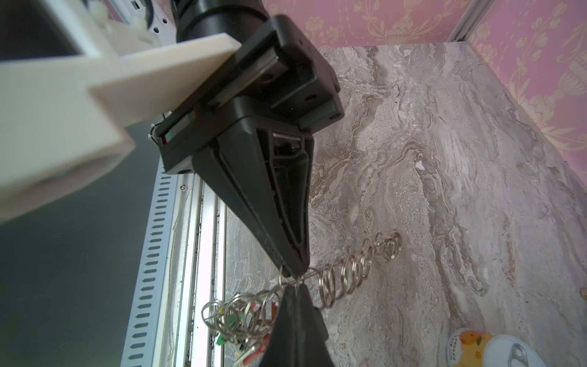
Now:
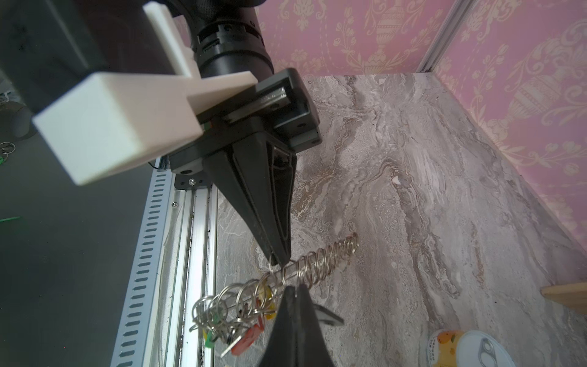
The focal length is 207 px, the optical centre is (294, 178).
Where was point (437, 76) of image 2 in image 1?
[472, 45]
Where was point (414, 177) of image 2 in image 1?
[440, 162]
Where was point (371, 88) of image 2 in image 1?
[395, 60]
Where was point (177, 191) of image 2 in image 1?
[185, 174]
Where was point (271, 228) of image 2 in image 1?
moved
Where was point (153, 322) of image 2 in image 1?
[163, 307]
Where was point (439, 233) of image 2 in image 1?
[466, 224]
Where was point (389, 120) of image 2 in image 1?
[414, 97]
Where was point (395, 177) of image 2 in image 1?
[419, 162]
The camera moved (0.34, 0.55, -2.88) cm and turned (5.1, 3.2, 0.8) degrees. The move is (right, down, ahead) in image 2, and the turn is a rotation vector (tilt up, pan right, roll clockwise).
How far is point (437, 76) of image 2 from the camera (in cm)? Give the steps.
In image 1: (472, 45)
Lens distortion: small, but non-square pixels can throw off triangulation
Depth by eye ≈ 72.8 cm
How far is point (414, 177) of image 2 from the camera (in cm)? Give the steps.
In image 1: (440, 162)
Lens distortion: small
With the camera's turn undone = (440, 162) rotated by (-5.1, -3.2, -0.8) degrees = (423, 179)
Disparity in x = 423 - 414 = 9 px, too small to triangulate
Depth by eye ≈ 47.4 cm
